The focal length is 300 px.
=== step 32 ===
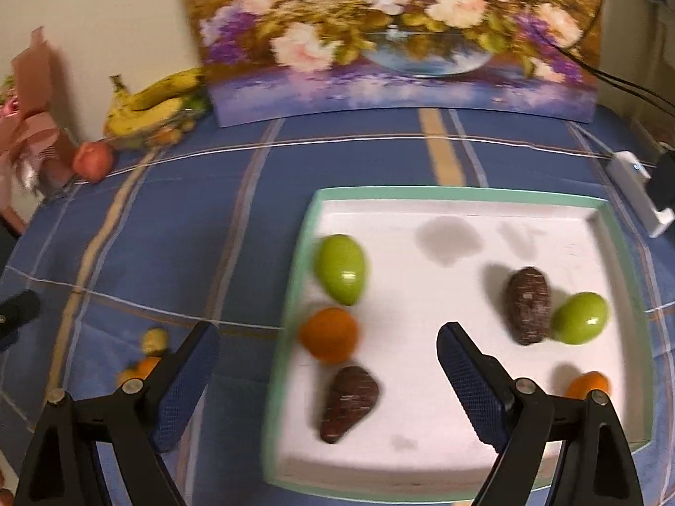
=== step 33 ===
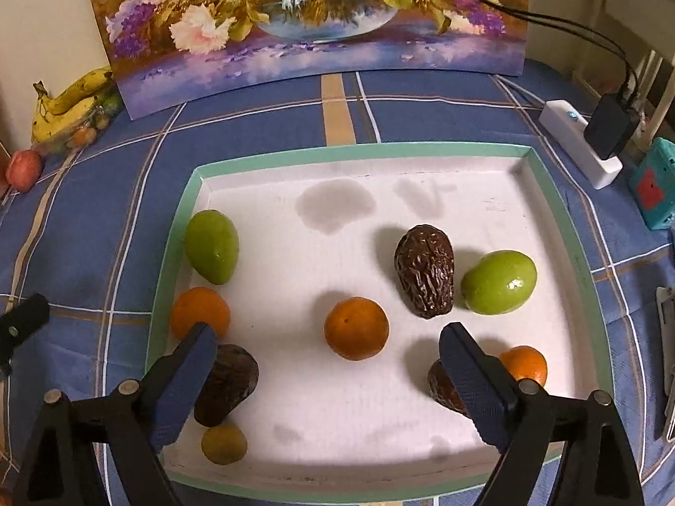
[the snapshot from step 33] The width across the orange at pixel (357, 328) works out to 1.4 inches.
